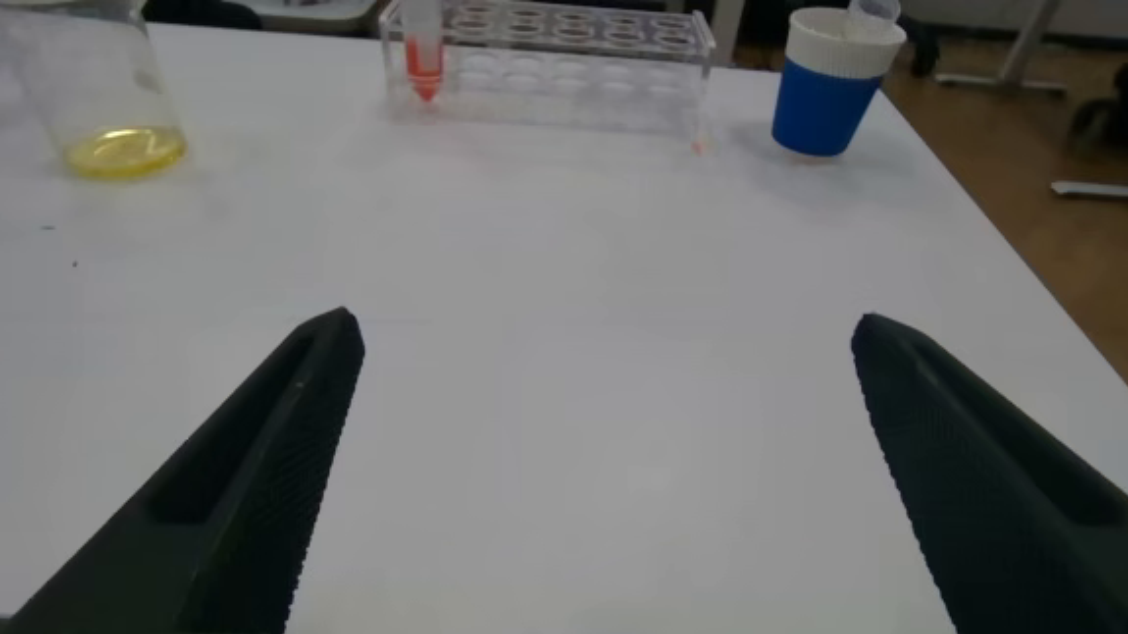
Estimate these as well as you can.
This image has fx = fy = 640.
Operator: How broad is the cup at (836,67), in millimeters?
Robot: Just about 64 millimeters.
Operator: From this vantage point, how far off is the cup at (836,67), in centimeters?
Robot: Looks like 42.9 centimeters.
